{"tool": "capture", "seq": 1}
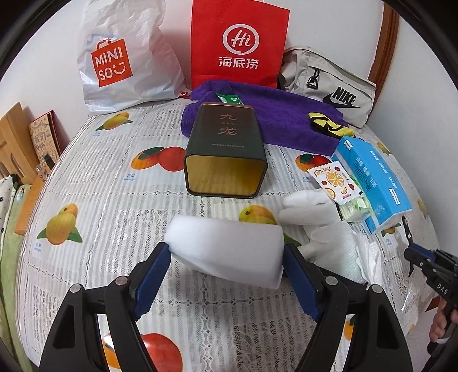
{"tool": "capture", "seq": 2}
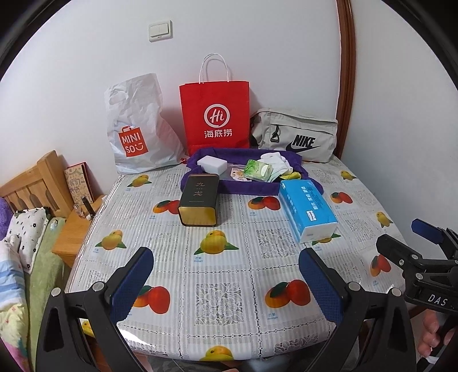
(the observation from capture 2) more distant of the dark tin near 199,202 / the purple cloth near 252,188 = The purple cloth
